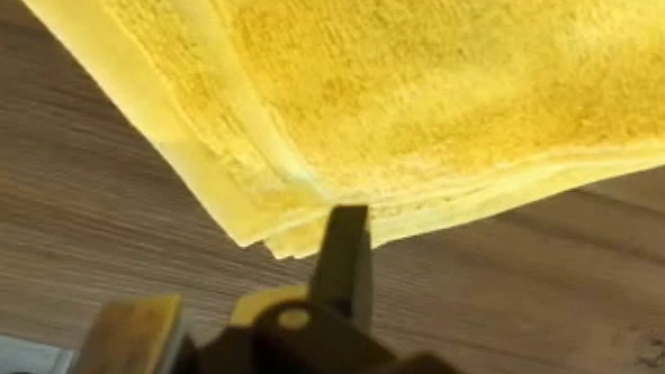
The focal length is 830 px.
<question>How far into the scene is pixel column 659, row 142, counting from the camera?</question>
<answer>around 0.219 m</answer>
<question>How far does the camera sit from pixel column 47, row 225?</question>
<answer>around 0.307 m</answer>
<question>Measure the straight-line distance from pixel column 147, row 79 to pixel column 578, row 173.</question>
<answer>around 0.124 m</answer>
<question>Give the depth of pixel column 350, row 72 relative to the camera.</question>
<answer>around 0.230 m</answer>
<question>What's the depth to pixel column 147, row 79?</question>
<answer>around 0.233 m</answer>
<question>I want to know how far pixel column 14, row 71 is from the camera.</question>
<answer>around 0.263 m</answer>
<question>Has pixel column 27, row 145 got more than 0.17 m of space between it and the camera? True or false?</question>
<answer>true</answer>
